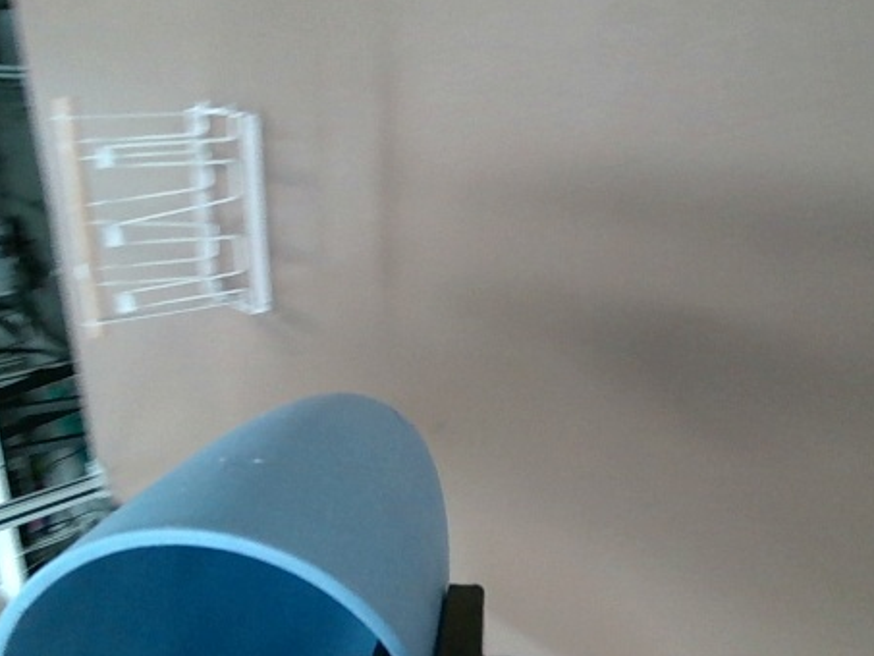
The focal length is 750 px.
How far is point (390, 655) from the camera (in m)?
0.126
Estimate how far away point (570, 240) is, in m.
0.563
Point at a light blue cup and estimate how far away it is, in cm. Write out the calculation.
Pixel: (286, 550)
Opposite edges: (30, 581), (440, 605)
Size in the image = sqrt((440 - 30)^2 + (605 - 581)^2) = 411 px
True size ≈ 7.2 cm
Distance = focal length * true size / size in the image = 750 * 7.2 / 411 = 13.1 cm
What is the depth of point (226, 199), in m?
0.901
